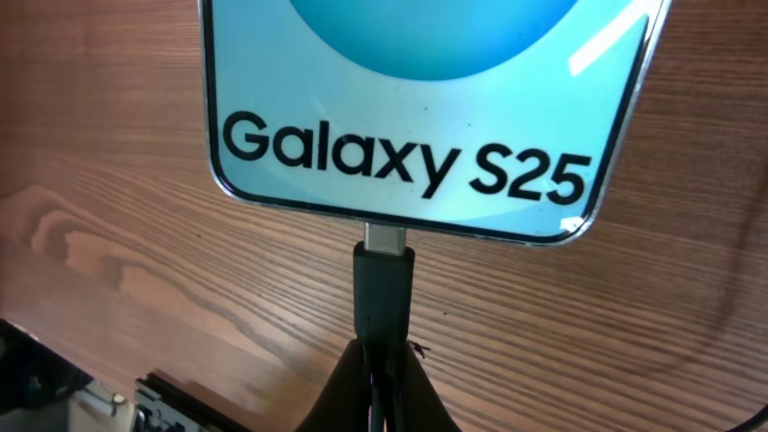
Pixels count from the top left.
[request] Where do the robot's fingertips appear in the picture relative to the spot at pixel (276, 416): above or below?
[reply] above
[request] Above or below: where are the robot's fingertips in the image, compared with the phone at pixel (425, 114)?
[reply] below
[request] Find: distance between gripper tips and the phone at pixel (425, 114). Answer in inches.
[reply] 2.4
